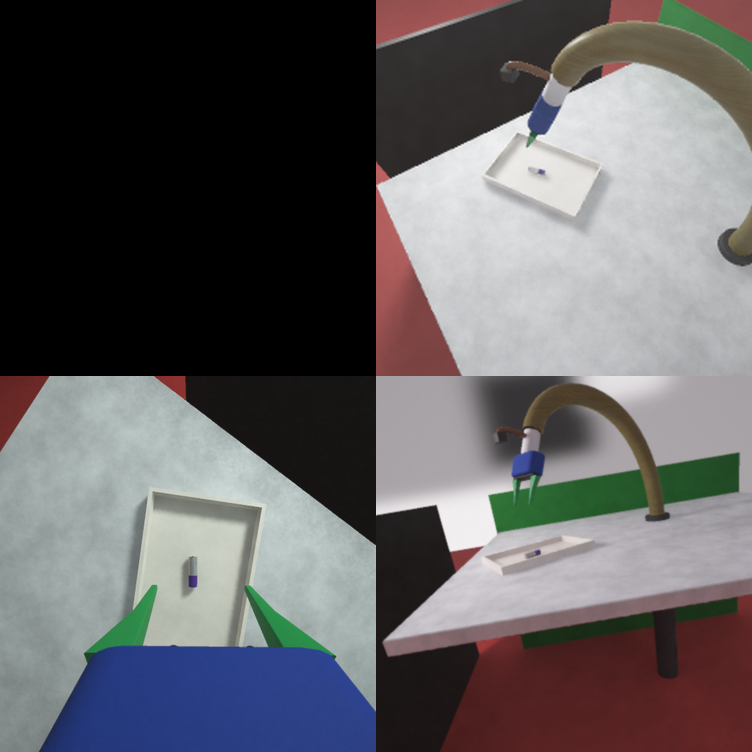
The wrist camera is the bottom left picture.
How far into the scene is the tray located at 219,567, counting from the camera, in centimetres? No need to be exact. 30
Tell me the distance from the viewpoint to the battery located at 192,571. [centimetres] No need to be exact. 29
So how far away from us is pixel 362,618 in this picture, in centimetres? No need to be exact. 31
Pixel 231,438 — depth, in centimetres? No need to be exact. 30
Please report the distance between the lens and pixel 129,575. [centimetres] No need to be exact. 31
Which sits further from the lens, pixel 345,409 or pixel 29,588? pixel 345,409
